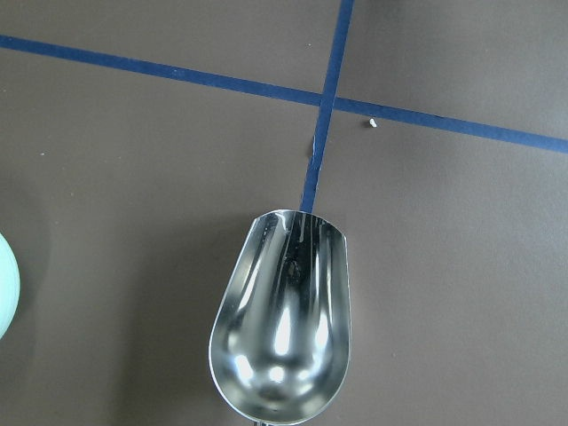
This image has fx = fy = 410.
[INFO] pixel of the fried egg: no fried egg visible
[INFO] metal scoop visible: yep
